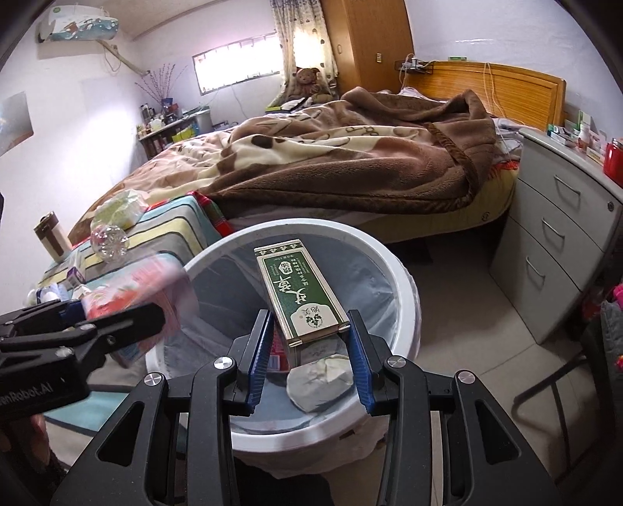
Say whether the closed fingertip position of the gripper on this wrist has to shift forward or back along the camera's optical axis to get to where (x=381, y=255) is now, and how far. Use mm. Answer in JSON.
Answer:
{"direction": "forward", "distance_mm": 79}

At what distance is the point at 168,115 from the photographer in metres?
1.896

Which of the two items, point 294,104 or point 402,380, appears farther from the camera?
point 294,104

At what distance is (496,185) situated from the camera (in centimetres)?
52.1

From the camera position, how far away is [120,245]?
0.973 ft

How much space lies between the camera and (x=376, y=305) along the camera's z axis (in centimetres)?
21.4

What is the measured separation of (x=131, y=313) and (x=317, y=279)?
0.098 metres

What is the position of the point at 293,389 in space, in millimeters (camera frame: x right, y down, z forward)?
(-13, 139, 228)

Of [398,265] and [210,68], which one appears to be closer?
[398,265]

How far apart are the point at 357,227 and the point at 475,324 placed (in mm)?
534

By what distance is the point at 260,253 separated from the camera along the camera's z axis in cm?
13.8

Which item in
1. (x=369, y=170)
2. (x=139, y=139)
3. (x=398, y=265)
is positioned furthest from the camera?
(x=139, y=139)

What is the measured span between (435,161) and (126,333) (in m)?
0.649

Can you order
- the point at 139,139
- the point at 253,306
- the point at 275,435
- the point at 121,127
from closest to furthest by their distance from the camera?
the point at 275,435 < the point at 253,306 < the point at 121,127 < the point at 139,139

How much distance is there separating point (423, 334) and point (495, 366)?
274 millimetres

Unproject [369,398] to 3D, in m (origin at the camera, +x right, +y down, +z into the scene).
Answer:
(0.021, 0.045, 0.066)

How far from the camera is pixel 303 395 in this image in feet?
0.725

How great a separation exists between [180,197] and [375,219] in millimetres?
426

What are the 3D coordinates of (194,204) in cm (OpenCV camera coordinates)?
(-22.3, -10.7, 43.8)

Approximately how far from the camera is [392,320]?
0.183 metres

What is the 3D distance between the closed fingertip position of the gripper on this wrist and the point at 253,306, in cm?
20.8

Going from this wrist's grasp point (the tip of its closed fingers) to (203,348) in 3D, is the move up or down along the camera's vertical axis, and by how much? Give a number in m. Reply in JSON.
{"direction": "down", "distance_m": 0.066}

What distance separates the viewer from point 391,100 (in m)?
0.787

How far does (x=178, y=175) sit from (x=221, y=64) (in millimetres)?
2151

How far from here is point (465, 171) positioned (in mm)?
467

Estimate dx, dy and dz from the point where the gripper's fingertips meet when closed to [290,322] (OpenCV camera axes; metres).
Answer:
(-0.008, -0.008, -0.026)
